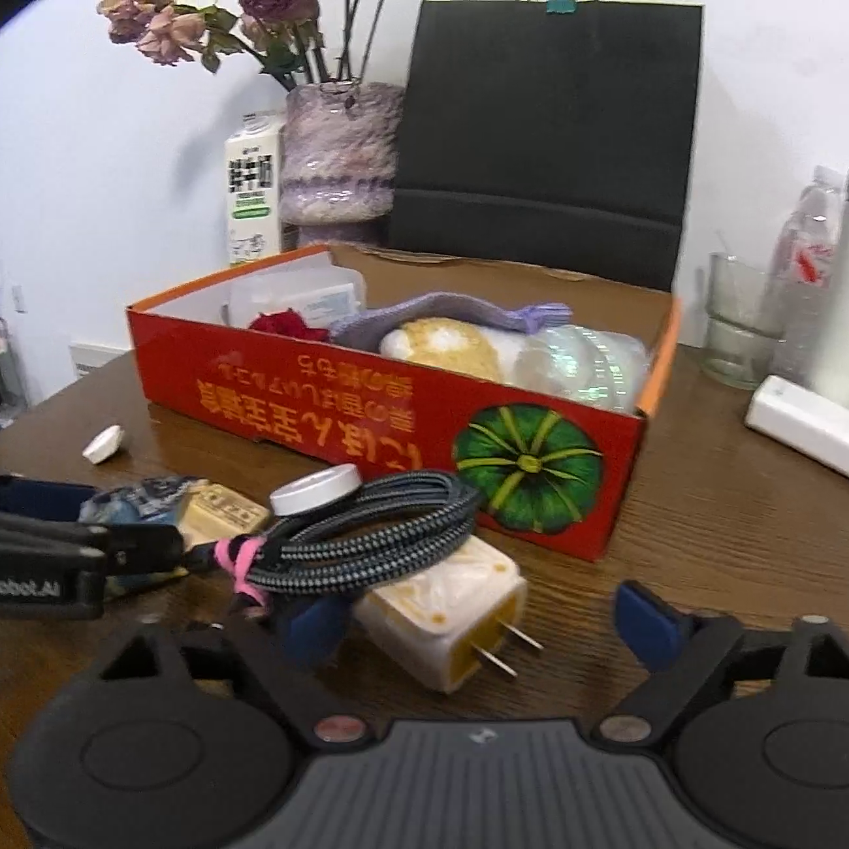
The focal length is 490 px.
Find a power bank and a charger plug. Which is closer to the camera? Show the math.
Power bank: at (837, 441), depth ~ 26.9 cm
Charger plug: at (448, 611), depth ~ 13.3 cm
Compare the depths: 13.3 < 26.9
Answer: charger plug
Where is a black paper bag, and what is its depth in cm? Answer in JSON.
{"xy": [550, 125], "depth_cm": 32.0}
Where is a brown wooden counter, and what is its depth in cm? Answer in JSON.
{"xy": [713, 497], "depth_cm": 24.6}
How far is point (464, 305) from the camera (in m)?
0.25
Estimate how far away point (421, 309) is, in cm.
24.5
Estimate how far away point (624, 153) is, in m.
0.31
